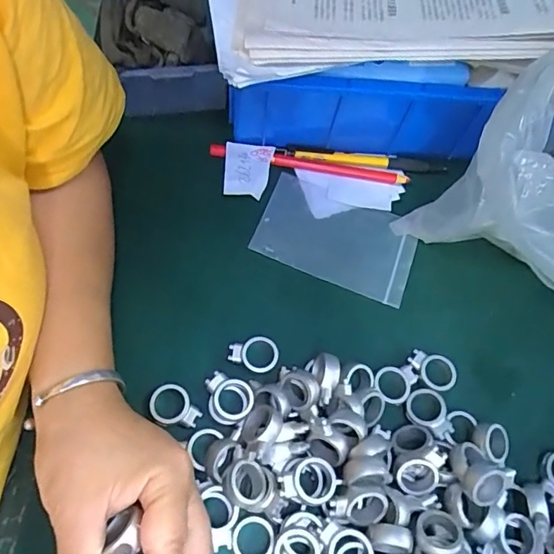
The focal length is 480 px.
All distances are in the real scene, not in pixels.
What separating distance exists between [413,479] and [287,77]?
0.279 meters

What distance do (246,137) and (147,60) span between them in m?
0.099

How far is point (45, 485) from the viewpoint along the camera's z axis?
227 millimetres

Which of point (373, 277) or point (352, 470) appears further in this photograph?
point (373, 277)

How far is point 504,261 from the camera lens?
1.300ft

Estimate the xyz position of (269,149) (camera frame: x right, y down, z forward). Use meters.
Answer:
(-0.006, -0.109, 0.410)

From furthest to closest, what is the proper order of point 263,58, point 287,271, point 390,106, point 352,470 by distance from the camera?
point 390,106, point 287,271, point 263,58, point 352,470

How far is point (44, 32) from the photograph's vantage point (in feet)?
0.702

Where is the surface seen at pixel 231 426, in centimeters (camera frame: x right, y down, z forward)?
(-3.0, 9.7, 31.4)

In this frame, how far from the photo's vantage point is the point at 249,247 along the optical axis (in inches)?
14.93

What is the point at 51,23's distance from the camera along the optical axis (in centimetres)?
21.8

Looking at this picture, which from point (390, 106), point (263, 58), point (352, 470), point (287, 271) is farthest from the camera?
point (390, 106)

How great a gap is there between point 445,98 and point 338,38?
0.097 meters

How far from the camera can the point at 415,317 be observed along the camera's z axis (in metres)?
0.369

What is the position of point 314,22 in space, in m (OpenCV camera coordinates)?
(0.027, -0.182, 0.344)

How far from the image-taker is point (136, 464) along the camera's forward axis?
0.230m

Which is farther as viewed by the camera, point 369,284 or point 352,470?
point 369,284

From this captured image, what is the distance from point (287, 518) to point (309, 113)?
303 millimetres

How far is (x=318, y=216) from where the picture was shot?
40.3cm

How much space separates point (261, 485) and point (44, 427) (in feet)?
0.425

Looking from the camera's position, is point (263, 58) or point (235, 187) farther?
point (235, 187)

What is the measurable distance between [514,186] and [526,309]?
0.152 metres

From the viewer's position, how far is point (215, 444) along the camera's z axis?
0.995 feet
